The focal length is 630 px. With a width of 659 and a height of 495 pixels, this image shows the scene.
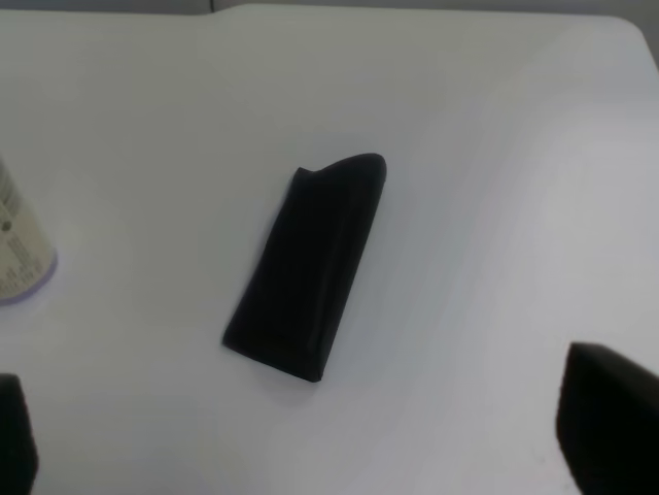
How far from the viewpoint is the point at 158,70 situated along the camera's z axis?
54.3 cm

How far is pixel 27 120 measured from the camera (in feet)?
1.672

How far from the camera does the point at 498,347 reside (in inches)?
15.62

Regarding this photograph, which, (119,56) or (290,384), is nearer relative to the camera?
(290,384)

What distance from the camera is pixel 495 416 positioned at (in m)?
0.371

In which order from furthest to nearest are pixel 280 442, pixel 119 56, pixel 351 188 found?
pixel 119 56 > pixel 351 188 > pixel 280 442

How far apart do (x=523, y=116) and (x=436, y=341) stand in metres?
0.223

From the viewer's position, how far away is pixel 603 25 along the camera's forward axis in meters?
0.584

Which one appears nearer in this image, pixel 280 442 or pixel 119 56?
pixel 280 442

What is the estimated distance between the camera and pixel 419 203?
0.463 metres

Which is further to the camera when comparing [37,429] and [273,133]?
[273,133]

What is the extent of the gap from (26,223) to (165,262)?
0.093 metres

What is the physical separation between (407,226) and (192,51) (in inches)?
10.32

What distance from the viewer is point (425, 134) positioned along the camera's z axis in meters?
0.503

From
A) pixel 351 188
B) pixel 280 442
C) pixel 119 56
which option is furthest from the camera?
pixel 119 56

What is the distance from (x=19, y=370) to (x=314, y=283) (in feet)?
0.613

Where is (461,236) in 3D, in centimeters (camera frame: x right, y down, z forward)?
(8.9, -1.7, 44.6)

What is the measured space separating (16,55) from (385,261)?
379 mm

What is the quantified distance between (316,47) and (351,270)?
251 mm

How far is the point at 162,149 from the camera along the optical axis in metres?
0.492

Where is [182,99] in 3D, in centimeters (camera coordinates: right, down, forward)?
(-12.6, -13.3, 52.4)

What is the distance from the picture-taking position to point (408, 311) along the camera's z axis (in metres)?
0.411

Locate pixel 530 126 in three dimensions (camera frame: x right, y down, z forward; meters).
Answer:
(0.156, -0.107, 0.508)
